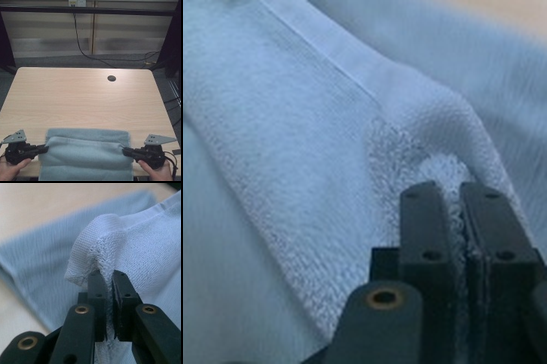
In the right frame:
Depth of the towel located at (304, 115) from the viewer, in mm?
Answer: 193 millimetres, roughly.
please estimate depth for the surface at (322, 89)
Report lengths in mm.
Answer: 199 millimetres.
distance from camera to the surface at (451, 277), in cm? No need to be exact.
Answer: That's 8 centimetres.
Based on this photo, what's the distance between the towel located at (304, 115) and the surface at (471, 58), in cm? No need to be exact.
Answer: About 10 centimetres.
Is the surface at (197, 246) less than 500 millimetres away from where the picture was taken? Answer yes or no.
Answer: Yes.
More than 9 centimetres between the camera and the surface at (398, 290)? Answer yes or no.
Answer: No.
